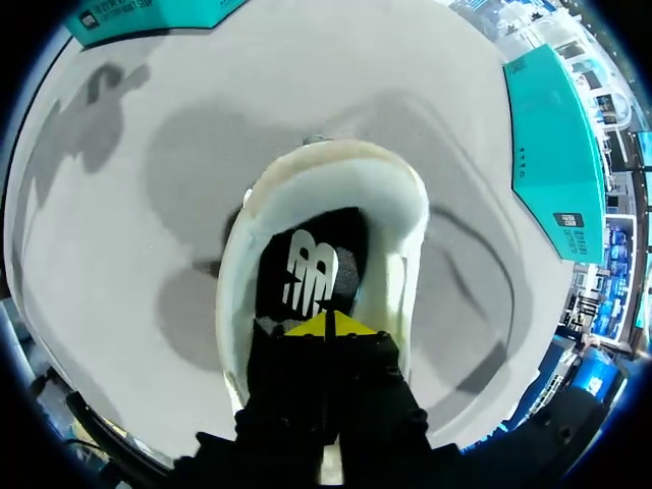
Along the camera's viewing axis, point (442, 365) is 20.6 cm out.
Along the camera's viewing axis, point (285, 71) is 14.4 cm out.
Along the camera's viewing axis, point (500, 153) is 20.7 cm out.
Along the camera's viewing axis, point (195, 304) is 14.3 cm out.
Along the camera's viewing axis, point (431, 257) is 18.6 cm out.
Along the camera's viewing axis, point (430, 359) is 19.9 cm out.
